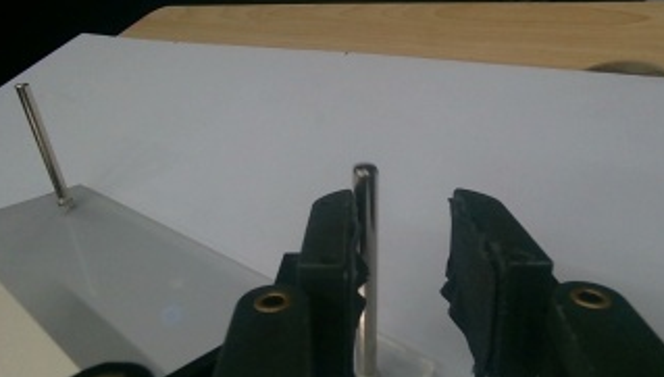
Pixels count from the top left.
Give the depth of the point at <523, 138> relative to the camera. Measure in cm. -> I'd estimate 18.8 centimeters.
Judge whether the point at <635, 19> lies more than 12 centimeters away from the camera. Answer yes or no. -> Yes
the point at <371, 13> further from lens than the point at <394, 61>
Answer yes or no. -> Yes
